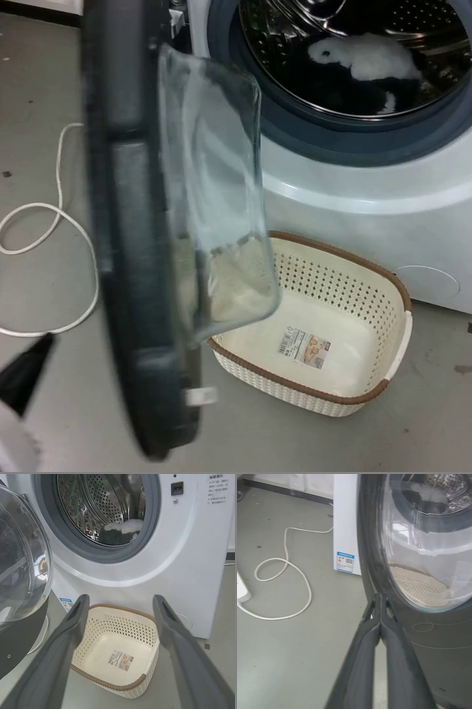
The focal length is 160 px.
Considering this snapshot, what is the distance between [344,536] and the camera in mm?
561

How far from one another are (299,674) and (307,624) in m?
0.163

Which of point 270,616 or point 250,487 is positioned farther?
point 250,487

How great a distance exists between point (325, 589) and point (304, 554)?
0.229 m

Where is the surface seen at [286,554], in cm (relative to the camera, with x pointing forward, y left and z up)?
(79.5, 31.4, 17.4)

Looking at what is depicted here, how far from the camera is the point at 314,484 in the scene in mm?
986

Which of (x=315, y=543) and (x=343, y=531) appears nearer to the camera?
(x=343, y=531)

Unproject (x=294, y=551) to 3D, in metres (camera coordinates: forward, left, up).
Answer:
(0.809, 0.283, 0.192)

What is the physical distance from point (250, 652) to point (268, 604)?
17.1 cm

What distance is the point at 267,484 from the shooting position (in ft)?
3.483

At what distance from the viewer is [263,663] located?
1.779 feet

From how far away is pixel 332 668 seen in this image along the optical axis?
540 millimetres

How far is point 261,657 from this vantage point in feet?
1.815

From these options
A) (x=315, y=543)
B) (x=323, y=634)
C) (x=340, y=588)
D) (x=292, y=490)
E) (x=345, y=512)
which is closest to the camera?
(x=345, y=512)

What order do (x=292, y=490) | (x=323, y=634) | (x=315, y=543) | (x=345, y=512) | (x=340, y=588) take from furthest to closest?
(x=292, y=490)
(x=315, y=543)
(x=340, y=588)
(x=323, y=634)
(x=345, y=512)

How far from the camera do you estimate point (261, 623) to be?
61.1 centimetres

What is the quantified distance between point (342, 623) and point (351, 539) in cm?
30.9

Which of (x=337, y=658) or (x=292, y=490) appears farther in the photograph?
(x=292, y=490)

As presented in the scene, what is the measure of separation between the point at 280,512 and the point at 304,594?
59.3 centimetres

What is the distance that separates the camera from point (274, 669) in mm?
536

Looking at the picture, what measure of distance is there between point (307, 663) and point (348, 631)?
0.165 meters

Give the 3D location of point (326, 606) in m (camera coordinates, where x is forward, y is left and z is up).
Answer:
(0.657, 0.108, -0.059)

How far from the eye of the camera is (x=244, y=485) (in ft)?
3.568
